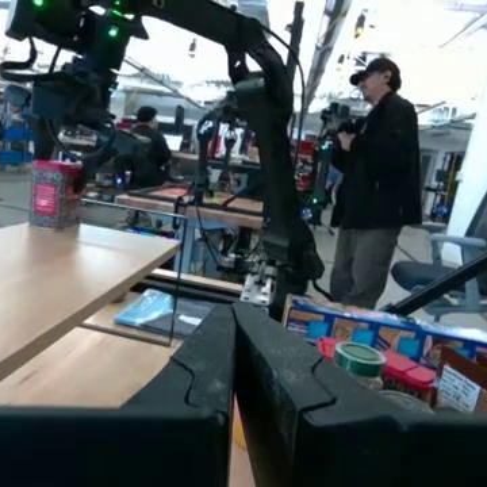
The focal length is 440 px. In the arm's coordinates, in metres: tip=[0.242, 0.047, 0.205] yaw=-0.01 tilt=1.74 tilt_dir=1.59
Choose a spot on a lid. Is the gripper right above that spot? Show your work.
Lid: at (360, 359)
Where the gripper would land: below the image
Offset right in the image ≈ 0.154 m
Offset up in the image ≈ 0.254 m
Image right, in the arm's axes = (cos(yaw), sin(yaw)) = (cos(-0.01), sin(-0.01)) = (1.000, -0.010)
Image up, in the arm's axes = (-sin(yaw), cos(yaw)) = (0.010, 1.000)
Move = offset right * image right + offset up * image up = 0.154 * (1.000, -0.010) + 0.254 * (0.010, 1.000) = (0.157, 0.252) m
Target = tip + move = (0.242, 0.047) + (0.157, 0.252) = (0.399, 0.299) m
Length of the move = sqrt(0.157^2 + 0.252^2) = 0.297 m
Lined up (within 0.02 m)? 0.297 >= 0.02, so no
